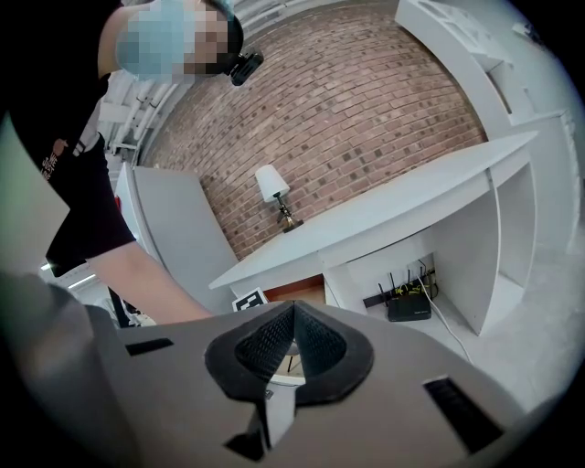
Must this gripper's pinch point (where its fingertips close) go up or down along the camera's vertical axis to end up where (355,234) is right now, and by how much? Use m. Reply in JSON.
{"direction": "up", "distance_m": 0.048}

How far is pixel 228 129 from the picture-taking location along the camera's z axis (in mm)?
854

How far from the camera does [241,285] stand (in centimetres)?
41.7

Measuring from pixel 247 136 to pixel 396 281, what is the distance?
139.8 cm

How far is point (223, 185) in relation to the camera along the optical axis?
975 millimetres

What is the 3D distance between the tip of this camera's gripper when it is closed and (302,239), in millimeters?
299

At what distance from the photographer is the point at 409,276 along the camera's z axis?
0.701m

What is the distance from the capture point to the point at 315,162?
0.781 meters

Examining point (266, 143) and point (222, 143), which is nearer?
point (266, 143)

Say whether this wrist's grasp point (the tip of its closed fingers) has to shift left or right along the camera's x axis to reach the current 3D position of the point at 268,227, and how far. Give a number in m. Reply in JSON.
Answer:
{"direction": "left", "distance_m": 0.178}

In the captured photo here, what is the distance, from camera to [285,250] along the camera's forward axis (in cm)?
36.0

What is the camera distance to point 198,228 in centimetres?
80.6

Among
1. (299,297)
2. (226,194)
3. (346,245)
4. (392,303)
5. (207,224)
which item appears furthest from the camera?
(226,194)

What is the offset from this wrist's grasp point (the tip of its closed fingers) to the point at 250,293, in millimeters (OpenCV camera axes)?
(-78, 69, 145)

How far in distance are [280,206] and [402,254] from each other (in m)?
0.763

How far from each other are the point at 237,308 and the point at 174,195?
35.22 inches

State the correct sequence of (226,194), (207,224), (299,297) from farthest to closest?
(226,194)
(207,224)
(299,297)

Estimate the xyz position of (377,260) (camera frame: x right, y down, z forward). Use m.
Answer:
(0.480, 0.164, 0.718)

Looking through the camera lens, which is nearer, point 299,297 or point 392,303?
point 299,297

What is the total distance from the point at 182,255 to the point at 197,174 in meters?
0.777

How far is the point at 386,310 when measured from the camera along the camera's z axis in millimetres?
720

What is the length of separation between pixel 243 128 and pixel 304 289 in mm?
1094

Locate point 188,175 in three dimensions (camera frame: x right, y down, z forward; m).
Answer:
(-0.800, -0.422, 0.856)

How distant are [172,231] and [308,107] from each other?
1.103 metres

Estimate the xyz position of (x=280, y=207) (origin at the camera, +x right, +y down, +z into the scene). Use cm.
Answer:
(-8.2, -14.2, 78.6)

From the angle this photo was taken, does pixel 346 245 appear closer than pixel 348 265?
Yes

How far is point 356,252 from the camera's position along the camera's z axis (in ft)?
0.994
